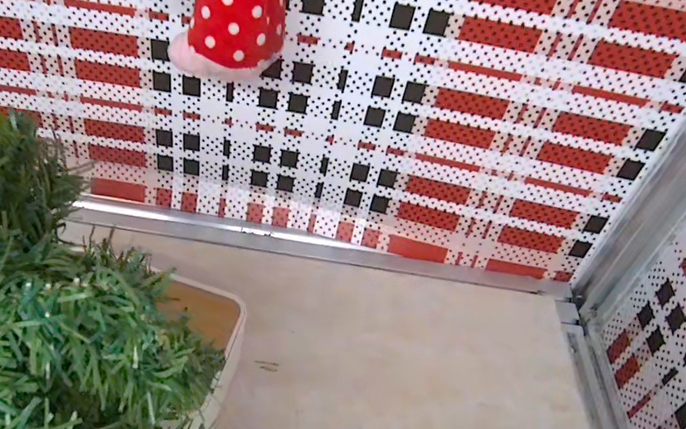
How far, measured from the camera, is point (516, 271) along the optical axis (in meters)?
0.726

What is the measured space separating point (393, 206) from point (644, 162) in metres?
0.244

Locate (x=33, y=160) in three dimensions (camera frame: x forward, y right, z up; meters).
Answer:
(0.220, -0.122, 0.020)

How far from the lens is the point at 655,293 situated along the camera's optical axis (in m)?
0.646

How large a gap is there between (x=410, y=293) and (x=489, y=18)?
26.4cm

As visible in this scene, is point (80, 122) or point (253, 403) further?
point (80, 122)

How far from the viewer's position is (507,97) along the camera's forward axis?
1.969 ft

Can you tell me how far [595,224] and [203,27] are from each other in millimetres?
464

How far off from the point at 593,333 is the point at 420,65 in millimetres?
360

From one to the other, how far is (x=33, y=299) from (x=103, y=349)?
0.033 metres

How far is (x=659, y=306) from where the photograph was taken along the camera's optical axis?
0.639 m

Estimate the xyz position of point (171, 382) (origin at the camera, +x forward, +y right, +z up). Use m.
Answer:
(0.242, -0.074, -0.068)

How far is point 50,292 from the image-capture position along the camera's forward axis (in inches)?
8.32

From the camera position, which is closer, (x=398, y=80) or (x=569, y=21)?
(x=569, y=21)

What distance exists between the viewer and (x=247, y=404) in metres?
0.513

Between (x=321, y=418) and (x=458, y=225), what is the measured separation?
0.276m

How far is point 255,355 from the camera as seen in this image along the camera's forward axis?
0.554 meters

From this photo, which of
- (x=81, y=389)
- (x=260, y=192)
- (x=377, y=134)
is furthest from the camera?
(x=260, y=192)

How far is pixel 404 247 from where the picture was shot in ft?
2.351

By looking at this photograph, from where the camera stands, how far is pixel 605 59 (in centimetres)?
57.0

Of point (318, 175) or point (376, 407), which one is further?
point (318, 175)

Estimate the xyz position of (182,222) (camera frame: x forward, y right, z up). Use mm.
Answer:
(683, -193, -9)

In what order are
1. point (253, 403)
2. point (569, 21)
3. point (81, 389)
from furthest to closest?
point (569, 21) > point (253, 403) > point (81, 389)
